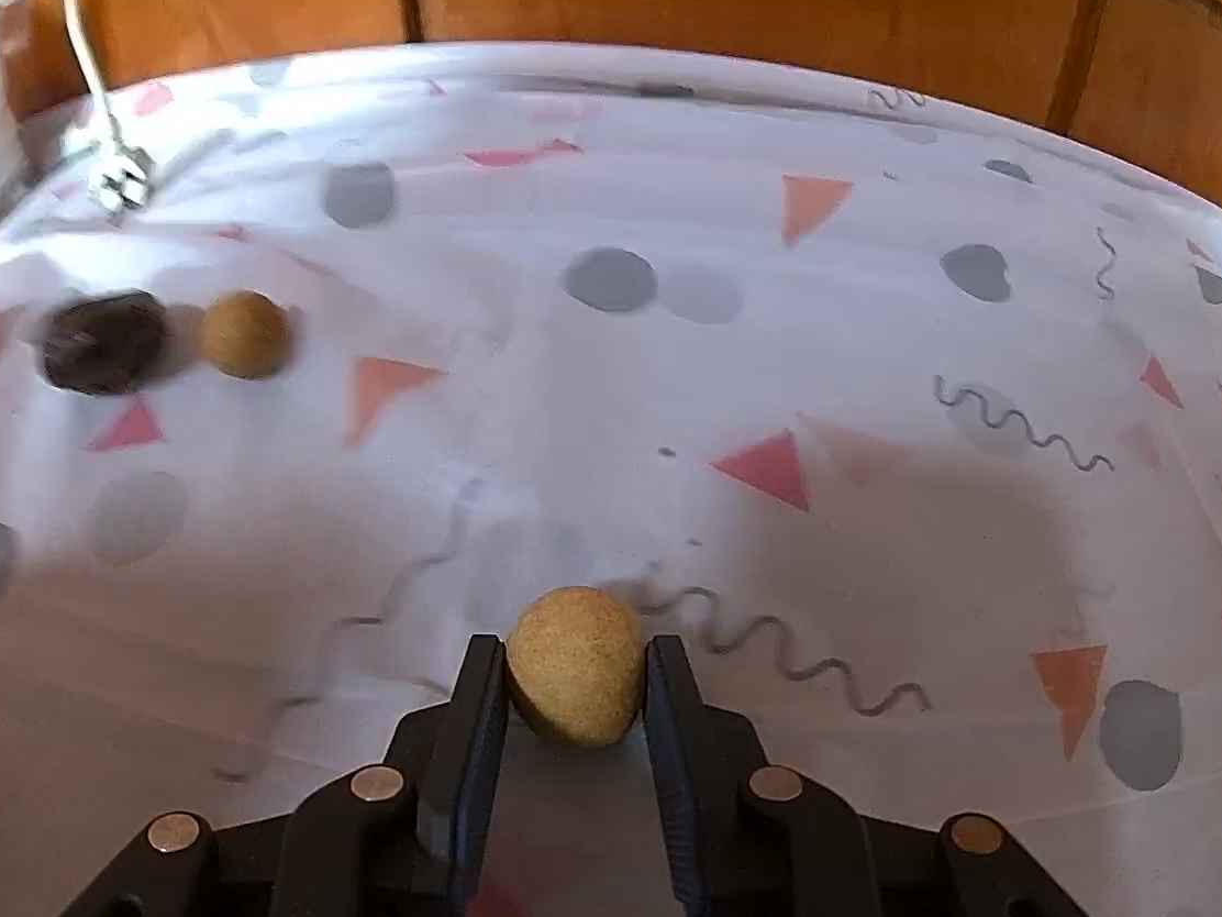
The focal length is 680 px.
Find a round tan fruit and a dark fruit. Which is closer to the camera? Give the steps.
Round tan fruit: at (576, 678), depth: about 10.7 cm
Dark fruit: at (102, 342), depth: about 15.9 cm
Depths: 10.7 < 15.9
Closer to the camera: round tan fruit
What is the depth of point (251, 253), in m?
0.21
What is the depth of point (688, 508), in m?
0.16
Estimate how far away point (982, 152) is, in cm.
28.2
